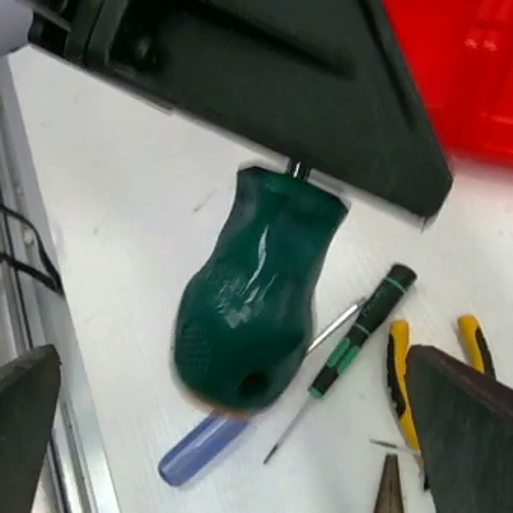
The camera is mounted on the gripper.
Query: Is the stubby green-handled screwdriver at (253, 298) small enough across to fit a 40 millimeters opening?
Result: yes
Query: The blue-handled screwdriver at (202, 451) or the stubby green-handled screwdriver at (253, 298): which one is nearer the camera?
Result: the stubby green-handled screwdriver
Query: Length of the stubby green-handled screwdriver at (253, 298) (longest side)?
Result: 55 millimeters
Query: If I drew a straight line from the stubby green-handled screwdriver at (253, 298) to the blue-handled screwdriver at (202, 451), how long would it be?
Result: 240 millimeters
